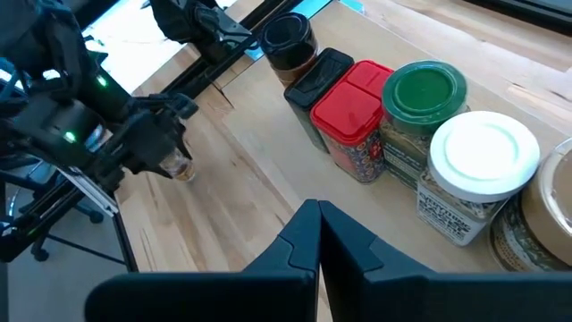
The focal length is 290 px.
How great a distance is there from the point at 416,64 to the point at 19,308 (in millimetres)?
2283

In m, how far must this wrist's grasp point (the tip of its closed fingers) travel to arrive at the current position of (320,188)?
0.170

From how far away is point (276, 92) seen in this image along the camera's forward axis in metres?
0.354

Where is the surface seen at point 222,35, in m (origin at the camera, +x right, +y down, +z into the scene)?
(-0.148, -0.274, 0.623)

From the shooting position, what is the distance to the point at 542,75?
392mm

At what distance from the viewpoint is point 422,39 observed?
1.598 feet

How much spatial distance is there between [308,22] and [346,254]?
0.678 ft

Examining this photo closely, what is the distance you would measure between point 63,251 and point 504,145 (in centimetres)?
215.1

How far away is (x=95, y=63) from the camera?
1.160 ft

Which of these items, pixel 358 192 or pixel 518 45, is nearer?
pixel 358 192

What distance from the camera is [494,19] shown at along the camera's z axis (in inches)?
17.92

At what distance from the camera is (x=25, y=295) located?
161.2cm

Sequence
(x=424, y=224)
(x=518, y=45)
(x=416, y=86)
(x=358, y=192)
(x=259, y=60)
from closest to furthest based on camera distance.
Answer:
(x=416, y=86)
(x=424, y=224)
(x=358, y=192)
(x=259, y=60)
(x=518, y=45)

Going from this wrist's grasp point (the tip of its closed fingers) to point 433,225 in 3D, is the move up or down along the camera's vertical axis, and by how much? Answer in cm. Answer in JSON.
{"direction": "down", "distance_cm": 3.1}

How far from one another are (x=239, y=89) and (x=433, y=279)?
0.371 metres

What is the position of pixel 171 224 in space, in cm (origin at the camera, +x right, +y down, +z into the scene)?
(-21.4, 11.0, 51.4)

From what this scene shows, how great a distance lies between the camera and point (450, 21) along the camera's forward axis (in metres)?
0.483

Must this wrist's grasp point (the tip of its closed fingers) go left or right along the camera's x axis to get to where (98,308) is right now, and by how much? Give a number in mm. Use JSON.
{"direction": "left", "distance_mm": 34}

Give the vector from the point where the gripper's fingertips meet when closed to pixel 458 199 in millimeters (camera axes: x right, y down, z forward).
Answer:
(78, 1, 44)

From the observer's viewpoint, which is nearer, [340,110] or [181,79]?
[340,110]

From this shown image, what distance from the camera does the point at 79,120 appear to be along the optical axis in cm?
33.0

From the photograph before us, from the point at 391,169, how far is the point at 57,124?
0.353 metres

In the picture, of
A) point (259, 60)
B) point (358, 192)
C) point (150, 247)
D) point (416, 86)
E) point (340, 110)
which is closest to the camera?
point (416, 86)

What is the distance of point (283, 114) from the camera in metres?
0.335

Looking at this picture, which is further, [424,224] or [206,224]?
[206,224]

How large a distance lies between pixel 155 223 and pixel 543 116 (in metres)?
0.616

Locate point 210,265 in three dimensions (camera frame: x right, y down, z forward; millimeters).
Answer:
(-126, 160, 450)
